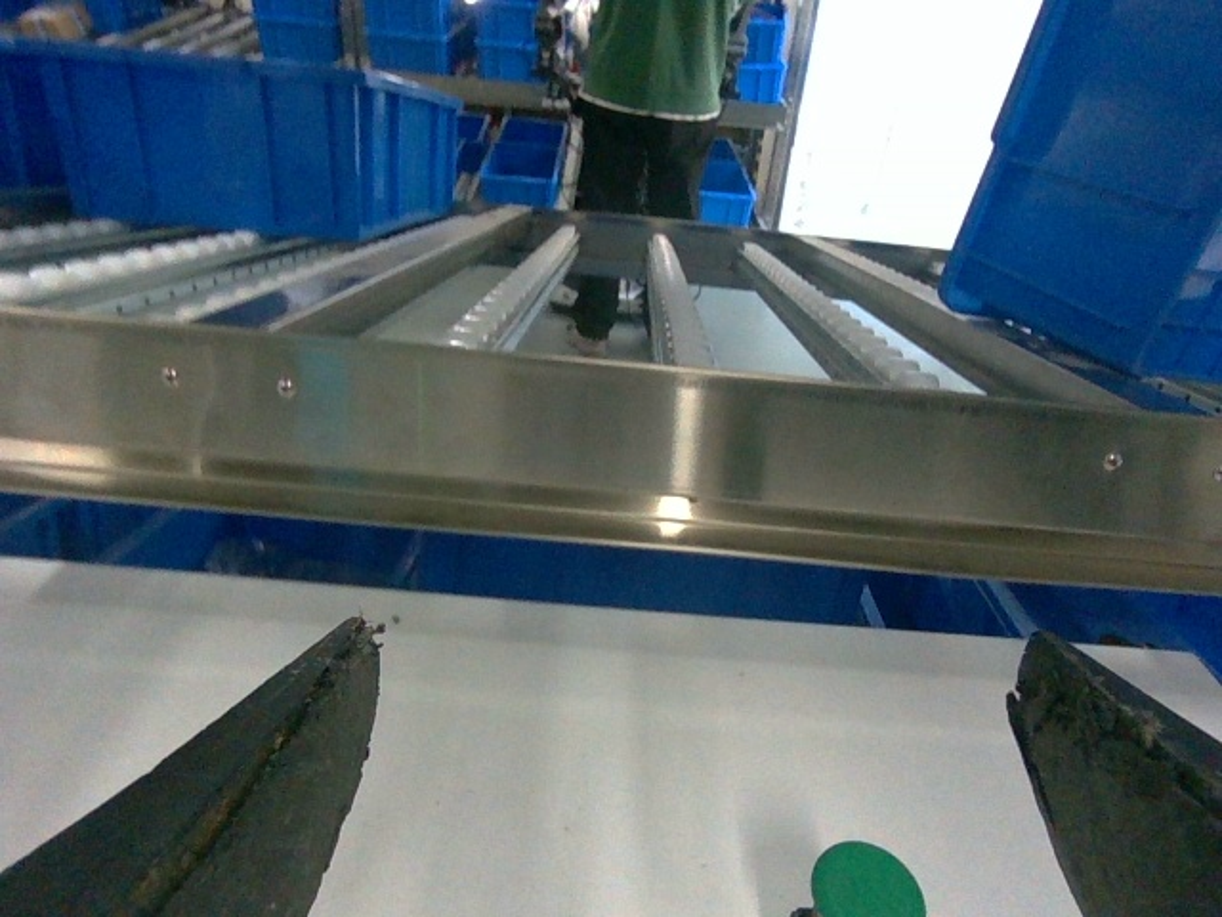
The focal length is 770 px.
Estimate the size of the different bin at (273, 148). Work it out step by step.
Actual span ≈ 47.7 cm
Edge pixels: (58, 129), (453, 164)
Span in pixels = √((453 − 58)² + (164 − 129)²) = 397 px
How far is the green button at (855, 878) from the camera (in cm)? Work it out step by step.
Actual span ≈ 3.6 cm
Edge pixels: (812, 878), (915, 878)
Span in pixels = 915 − 812 = 103 px
Depth = focal length × actual span ÷ span in pixels = 770 × 3.6 ÷ 103 = 26.9 cm
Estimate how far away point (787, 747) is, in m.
0.403
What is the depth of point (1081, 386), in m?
0.450
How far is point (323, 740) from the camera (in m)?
0.084
